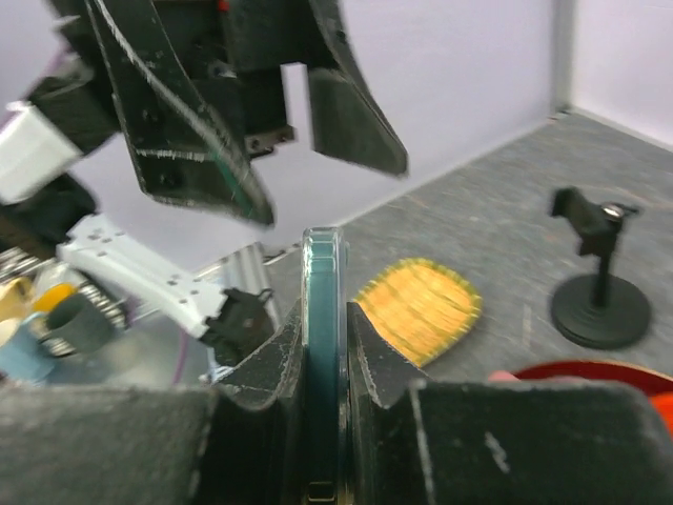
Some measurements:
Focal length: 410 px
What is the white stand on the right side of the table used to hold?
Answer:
The stand on the right is black, not white, and it isn't clearly holding anything.
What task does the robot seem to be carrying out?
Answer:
Handling a glassy object
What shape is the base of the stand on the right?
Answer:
The base of the stand is round, like a flat disc.
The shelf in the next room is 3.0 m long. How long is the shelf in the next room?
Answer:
The shelf in the next room is 3.0 m long.
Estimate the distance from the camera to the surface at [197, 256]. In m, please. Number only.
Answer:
0.855
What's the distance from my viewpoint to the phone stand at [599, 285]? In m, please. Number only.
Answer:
0.478
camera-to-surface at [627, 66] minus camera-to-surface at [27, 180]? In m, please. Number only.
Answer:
0.323
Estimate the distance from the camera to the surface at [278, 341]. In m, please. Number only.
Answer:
0.105
